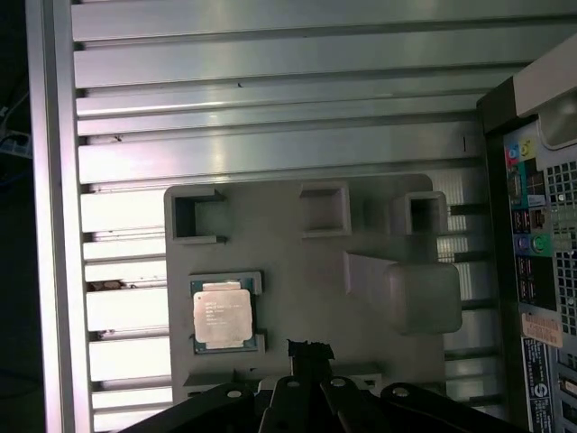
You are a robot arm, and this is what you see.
[request] Which object lies further away from the lens, the surface at (550, 286) or the surface at (79, 398)?
[reply] the surface at (79, 398)
[request] Which object lies further away from the lens, the surface at (28, 92) or the surface at (383, 150)?
[reply] the surface at (28, 92)
[request] Judging from the image, how far is the surface at (353, 272) from the surface at (550, 286)?
[reply] 13.5 centimetres
[request] Depth estimate for the surface at (353, 272), please.
[reply] 26.9 centimetres
[request] What distance is there between the surface at (425, 86) and the surface at (383, 150)?
[reply] 6.7 centimetres
[request] what is distance of the surface at (84, 46) to the camera
[reply] 29.7 centimetres
[request] Looking at this photo, what's the depth of the surface at (425, 86)?
[reply] 30.1 centimetres
